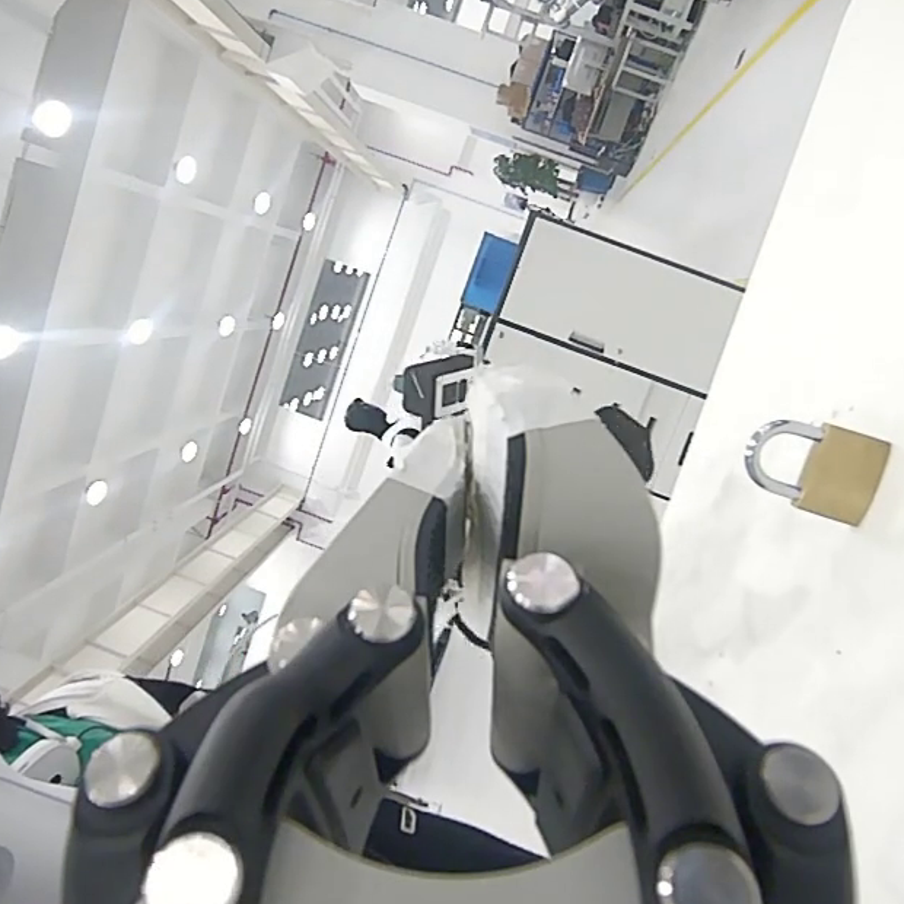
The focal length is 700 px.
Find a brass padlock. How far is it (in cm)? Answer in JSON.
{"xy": [843, 468], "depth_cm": 34.0}
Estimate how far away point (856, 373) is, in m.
0.392
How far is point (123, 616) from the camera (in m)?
6.138
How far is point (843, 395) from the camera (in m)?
0.399
